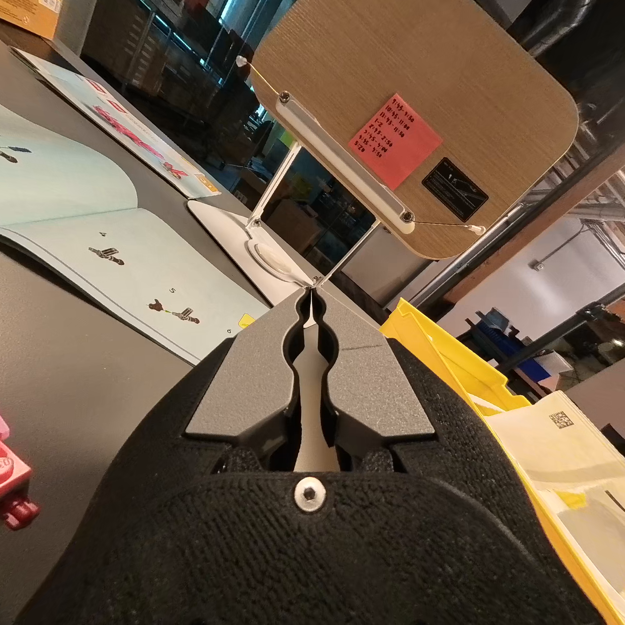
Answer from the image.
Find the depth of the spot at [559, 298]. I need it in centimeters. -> 441.8 cm
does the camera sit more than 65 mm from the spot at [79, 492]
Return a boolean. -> true
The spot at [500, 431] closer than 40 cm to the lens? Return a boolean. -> true
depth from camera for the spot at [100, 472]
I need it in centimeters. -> 10.5 cm
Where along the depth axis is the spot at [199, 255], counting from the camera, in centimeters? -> 26.4 cm
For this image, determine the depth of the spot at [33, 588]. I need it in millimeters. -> 78 mm
